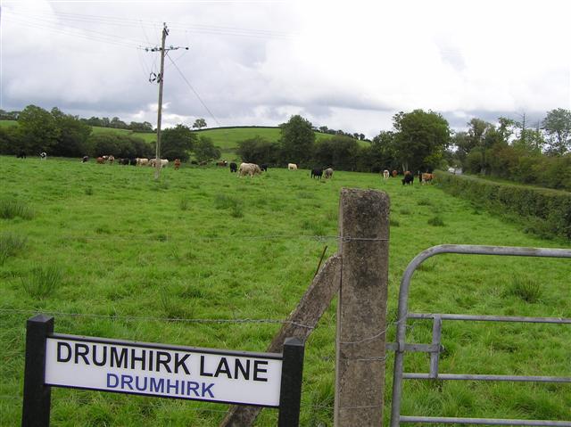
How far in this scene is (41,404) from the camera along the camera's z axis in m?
2.44

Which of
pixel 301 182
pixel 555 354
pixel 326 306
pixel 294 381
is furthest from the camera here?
pixel 301 182

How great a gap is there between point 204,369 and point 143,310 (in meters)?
3.94

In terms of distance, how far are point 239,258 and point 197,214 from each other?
5.14 meters

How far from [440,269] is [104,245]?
638cm

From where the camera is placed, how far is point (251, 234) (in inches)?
454

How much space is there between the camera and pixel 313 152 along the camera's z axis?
76438 mm

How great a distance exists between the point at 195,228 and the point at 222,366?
31.1ft

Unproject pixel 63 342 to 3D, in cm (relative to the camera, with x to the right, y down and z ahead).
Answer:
(-108, 63, 239)

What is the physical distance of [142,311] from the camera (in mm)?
5992

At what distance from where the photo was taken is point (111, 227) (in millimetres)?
11172

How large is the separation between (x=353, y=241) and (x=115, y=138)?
7792cm

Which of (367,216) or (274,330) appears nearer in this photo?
(367,216)

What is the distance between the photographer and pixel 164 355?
2352 mm

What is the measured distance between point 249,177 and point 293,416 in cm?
3183

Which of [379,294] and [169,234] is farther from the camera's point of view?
[169,234]

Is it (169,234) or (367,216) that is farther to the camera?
(169,234)

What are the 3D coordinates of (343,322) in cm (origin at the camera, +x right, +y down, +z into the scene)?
(32, 60, 273)

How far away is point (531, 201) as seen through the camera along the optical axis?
18250mm

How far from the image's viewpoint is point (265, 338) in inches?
214

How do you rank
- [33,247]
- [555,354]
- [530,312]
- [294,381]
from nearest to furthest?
[294,381] < [555,354] < [530,312] < [33,247]

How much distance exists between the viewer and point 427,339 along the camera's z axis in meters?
5.72

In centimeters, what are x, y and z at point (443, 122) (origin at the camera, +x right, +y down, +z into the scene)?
(2395, -1376, 7431)
